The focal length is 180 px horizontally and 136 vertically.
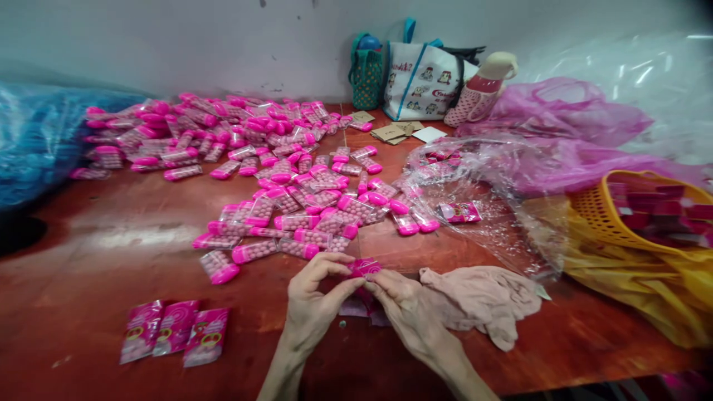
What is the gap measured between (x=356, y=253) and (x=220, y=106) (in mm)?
575

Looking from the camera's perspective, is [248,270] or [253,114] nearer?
[248,270]

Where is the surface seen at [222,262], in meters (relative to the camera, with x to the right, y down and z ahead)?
(-0.230, 0.141, 0.292)

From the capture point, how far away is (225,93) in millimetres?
565

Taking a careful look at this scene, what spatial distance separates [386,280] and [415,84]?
62.0cm

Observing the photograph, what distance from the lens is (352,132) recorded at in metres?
0.531

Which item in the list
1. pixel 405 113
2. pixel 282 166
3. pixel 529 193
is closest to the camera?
pixel 529 193

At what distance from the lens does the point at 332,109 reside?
63.7 centimetres

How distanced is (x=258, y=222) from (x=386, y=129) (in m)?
0.473

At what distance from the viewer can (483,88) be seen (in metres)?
0.438

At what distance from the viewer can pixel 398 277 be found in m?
0.233

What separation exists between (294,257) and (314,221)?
89 millimetres

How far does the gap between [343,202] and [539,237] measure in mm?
354

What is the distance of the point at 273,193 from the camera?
0.342 metres

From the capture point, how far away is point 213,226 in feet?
0.978

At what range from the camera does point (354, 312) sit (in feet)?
0.835

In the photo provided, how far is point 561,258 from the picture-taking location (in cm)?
28.2

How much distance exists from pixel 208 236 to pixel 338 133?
0.464m

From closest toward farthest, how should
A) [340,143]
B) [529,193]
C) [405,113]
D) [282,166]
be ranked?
[529,193] < [282,166] < [340,143] < [405,113]

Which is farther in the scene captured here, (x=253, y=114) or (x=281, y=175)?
(x=253, y=114)

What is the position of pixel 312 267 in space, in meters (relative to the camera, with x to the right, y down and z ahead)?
(-0.054, 0.104, 0.199)

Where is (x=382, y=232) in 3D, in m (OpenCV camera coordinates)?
(0.043, 0.085, 0.340)

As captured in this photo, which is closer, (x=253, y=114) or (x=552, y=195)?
(x=552, y=195)
